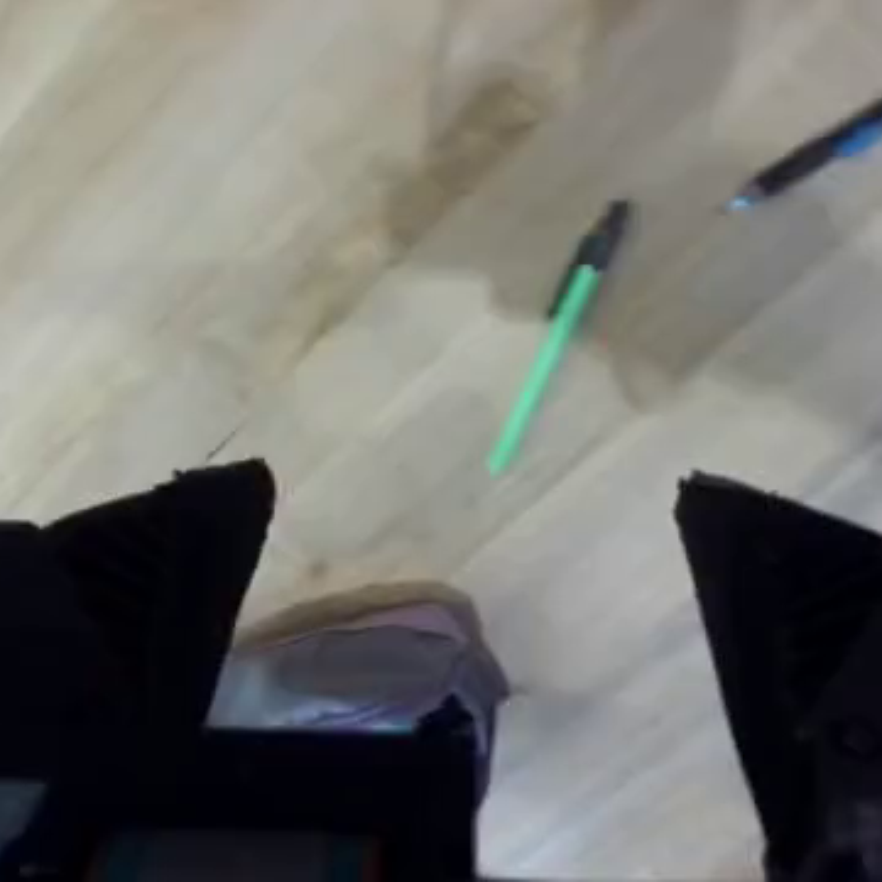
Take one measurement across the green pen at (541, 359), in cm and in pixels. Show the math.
True size ≈ 14.7 cm
Endpoints: (487, 469), (620, 201)
Size in pixels = √((620 - 487)² + (469 - 201)²) = 299 px
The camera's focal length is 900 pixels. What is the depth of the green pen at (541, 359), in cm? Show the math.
Depth = focal length · true size / size in pixels = 900 · 14.7 / 299 = 44.2 cm
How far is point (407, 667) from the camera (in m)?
0.44
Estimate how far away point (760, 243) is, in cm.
41.5
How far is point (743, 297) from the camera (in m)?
0.42
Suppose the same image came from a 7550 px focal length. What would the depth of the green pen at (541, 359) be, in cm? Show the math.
Depth = focal length · true size / size in pixels = 7550 · 14.7 / 299 = 371.2 cm
